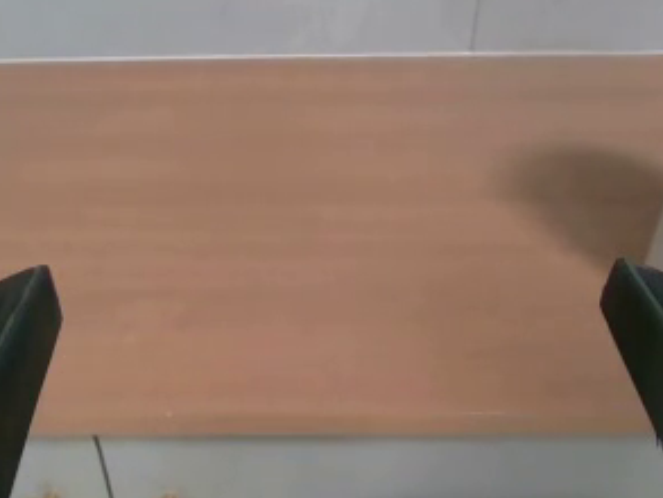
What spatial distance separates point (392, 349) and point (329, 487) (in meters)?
0.10

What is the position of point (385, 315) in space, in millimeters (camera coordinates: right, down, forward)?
(35, 45, 490)

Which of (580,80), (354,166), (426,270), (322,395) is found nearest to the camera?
(322,395)

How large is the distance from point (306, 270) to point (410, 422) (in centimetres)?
15.7

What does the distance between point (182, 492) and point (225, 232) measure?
20.3 cm

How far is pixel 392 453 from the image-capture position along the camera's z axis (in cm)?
44.6

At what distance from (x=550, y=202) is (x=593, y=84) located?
0.29 metres

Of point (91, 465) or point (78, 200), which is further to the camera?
point (78, 200)

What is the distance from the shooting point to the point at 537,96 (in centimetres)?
82.6

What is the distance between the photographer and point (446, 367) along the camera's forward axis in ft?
1.47

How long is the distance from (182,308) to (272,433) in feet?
0.40

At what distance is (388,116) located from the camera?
771 mm

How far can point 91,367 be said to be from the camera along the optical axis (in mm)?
440

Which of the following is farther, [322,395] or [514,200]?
[514,200]

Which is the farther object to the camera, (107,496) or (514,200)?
(514,200)

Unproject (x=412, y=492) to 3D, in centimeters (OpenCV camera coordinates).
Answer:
(5.3, 15.9, 47.3)

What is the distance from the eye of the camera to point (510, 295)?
51.4 cm

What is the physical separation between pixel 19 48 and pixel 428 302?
2.159 feet

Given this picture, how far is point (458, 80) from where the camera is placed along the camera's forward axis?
862 mm

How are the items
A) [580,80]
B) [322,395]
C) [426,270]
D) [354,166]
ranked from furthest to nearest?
[580,80] > [354,166] > [426,270] > [322,395]

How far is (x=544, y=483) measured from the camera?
1.543 ft

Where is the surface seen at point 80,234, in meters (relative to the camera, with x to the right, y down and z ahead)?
(-0.197, -0.011, 0.567)

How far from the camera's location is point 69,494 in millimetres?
465
